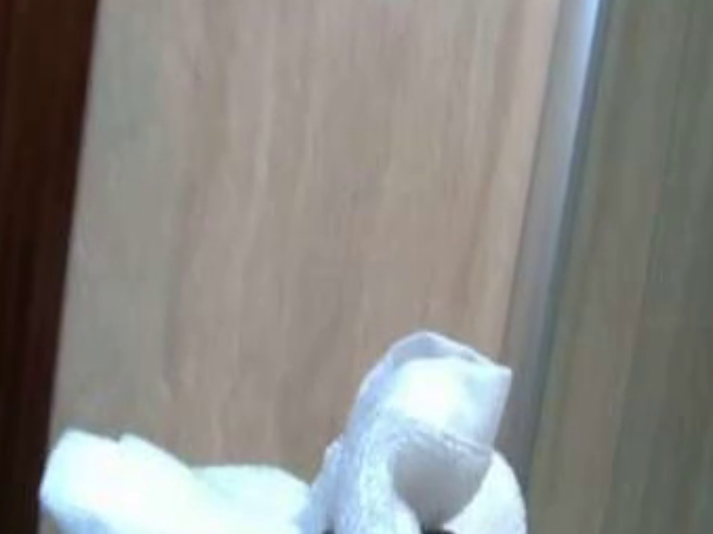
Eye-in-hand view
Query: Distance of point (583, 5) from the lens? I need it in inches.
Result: 27.9 inches
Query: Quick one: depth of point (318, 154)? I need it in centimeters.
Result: 51.1 centimeters
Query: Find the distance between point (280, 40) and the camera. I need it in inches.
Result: 18.6 inches
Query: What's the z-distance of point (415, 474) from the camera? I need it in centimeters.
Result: 18.4 centimeters
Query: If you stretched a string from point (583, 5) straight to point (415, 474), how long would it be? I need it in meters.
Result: 0.617 meters
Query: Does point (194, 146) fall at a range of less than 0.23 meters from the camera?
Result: no
